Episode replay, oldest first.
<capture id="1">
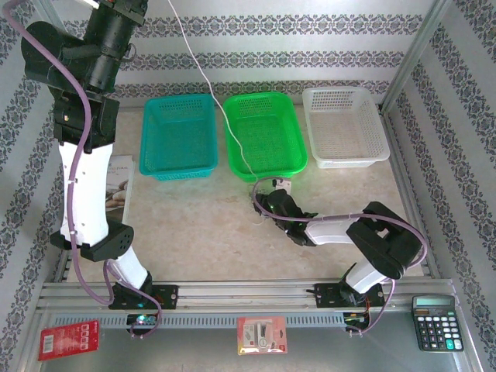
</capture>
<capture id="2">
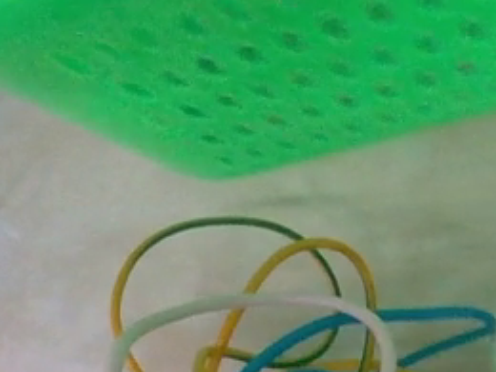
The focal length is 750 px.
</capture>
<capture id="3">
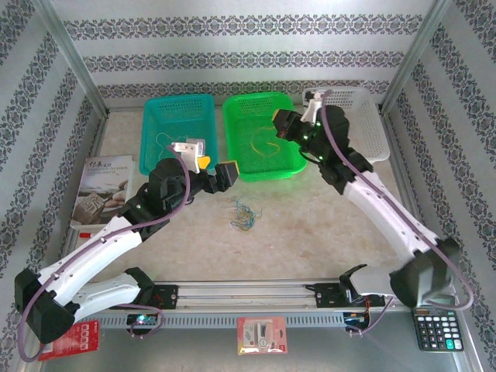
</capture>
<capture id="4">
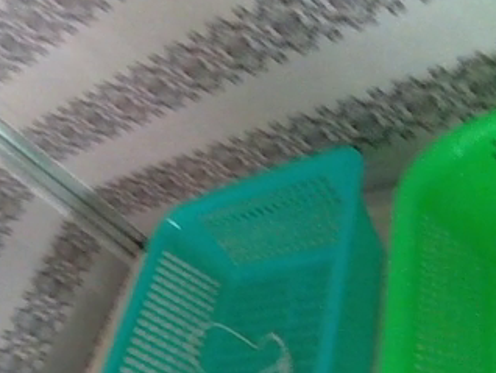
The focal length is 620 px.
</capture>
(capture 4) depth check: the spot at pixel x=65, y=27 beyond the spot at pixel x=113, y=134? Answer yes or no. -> no
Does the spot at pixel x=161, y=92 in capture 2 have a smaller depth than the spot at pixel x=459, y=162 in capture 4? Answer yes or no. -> yes
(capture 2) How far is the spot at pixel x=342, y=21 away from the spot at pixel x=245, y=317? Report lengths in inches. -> about 3.0 in
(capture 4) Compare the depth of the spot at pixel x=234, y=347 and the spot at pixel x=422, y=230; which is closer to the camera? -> the spot at pixel x=422, y=230
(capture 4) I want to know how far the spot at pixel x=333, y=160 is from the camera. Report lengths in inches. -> about 21.8 in
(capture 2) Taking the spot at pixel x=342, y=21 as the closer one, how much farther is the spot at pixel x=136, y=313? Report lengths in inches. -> about 2.6 in
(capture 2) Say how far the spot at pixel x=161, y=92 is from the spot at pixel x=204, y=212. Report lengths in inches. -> about 2.2 in
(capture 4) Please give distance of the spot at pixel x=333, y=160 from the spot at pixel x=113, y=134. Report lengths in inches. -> about 12.6 in
